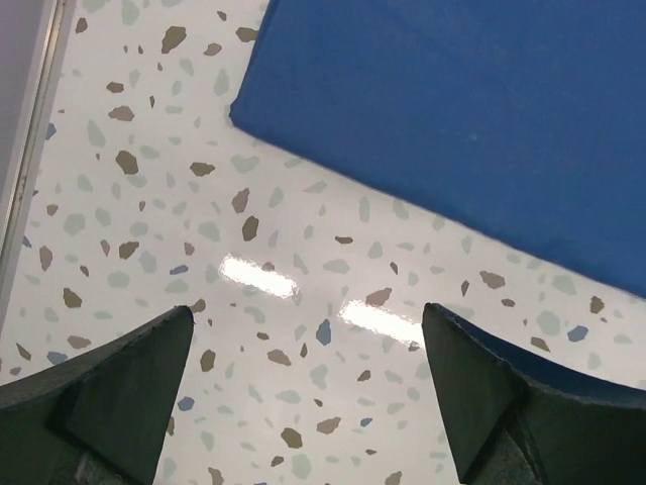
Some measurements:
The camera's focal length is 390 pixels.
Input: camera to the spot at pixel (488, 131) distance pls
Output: I'd say 28.6 cm.
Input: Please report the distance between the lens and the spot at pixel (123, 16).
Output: Depth: 29.9 cm.
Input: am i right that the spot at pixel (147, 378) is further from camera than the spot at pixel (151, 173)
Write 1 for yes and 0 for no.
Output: 0
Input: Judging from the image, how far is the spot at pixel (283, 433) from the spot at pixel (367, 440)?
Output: Best guess: 7.2 cm.
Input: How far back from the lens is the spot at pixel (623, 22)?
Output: Roughly 27.1 cm.
